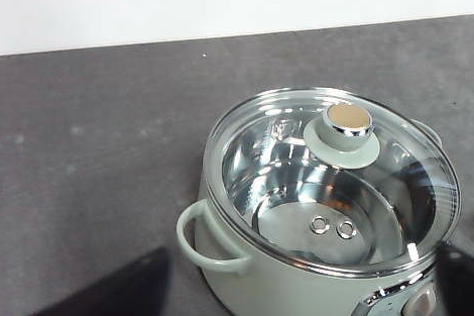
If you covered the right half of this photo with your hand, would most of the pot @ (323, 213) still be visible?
no
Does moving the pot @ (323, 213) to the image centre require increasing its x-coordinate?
no
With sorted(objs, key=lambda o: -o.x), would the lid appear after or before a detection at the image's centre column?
before
